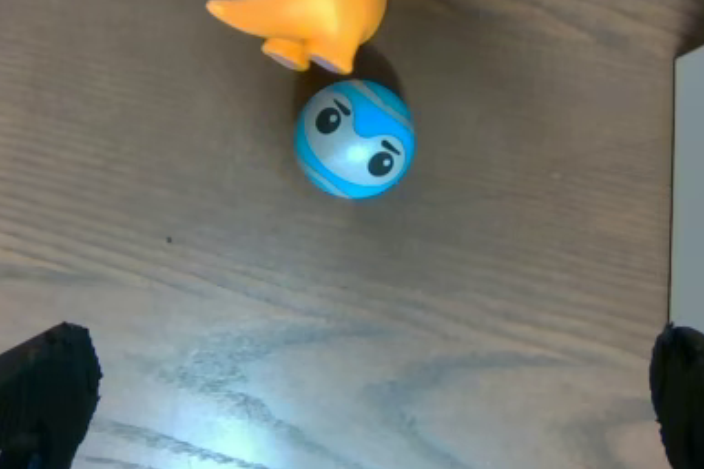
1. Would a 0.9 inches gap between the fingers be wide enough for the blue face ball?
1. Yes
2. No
2. No
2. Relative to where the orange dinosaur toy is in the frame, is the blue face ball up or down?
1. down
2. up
1. down
